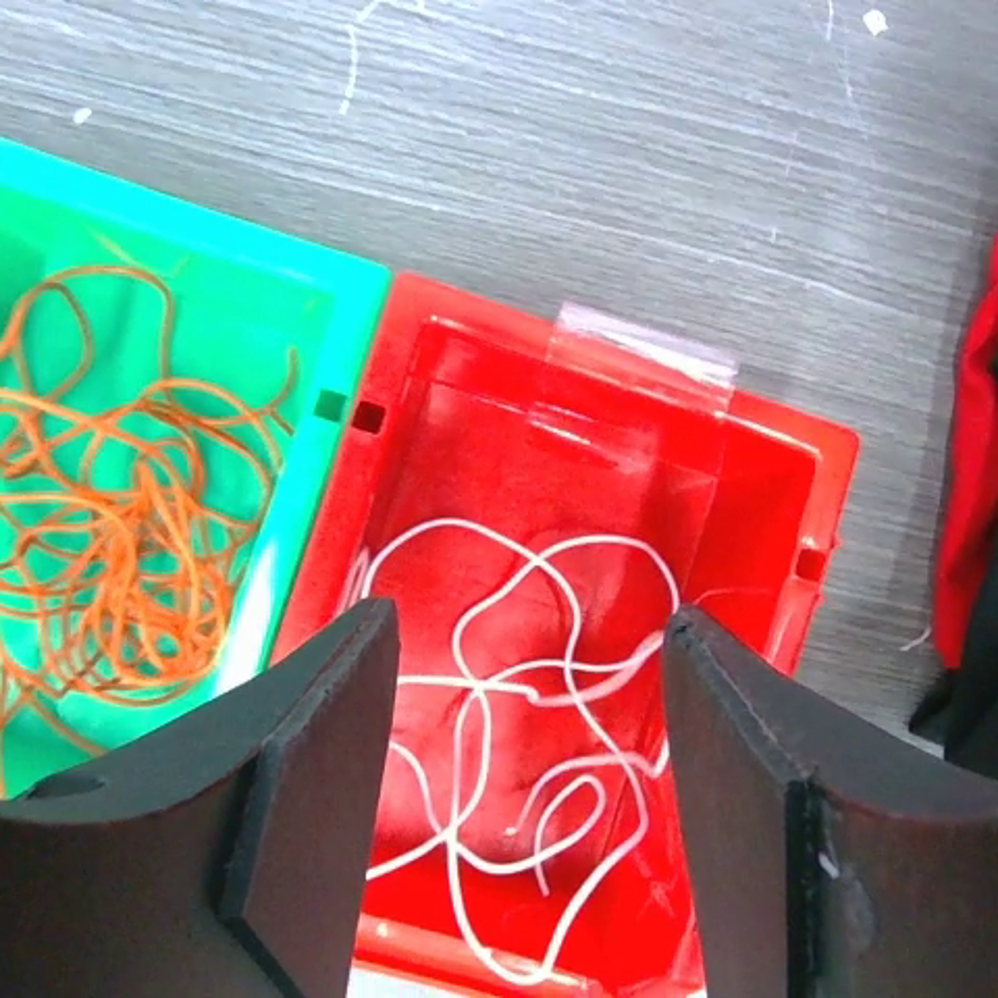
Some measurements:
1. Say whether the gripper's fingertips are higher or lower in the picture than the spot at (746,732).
Higher
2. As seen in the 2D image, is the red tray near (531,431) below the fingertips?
No
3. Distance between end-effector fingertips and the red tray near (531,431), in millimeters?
Roughly 144 millimeters
